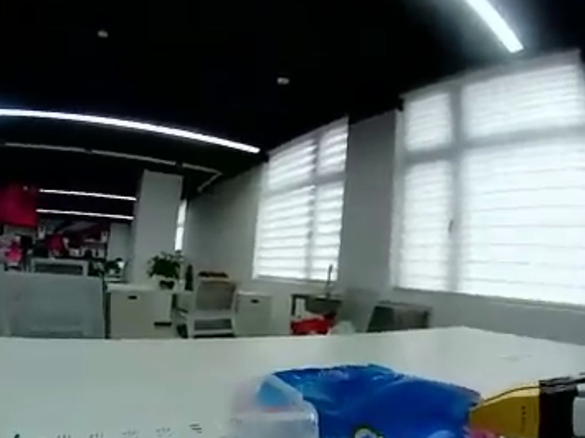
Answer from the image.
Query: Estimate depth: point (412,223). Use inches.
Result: 104.1 inches
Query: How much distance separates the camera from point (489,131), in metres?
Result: 2.190 metres
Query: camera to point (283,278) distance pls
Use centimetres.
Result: 394.7 centimetres
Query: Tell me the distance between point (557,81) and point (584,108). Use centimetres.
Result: 28.6 centimetres
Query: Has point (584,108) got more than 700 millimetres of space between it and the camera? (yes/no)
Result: yes
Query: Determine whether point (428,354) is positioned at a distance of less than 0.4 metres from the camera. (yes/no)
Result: no
